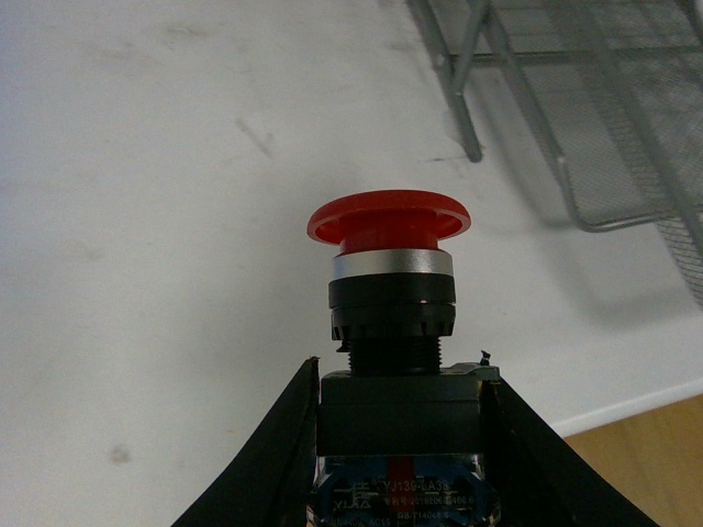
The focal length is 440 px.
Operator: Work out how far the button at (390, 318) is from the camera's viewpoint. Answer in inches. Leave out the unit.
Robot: 3.4
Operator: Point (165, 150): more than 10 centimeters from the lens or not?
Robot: yes
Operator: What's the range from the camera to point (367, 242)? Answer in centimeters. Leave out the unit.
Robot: 9.0
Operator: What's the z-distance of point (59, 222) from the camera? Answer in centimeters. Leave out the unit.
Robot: 25.9
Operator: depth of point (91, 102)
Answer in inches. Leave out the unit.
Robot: 11.6
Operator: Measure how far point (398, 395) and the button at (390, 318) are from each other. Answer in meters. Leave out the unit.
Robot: 0.015
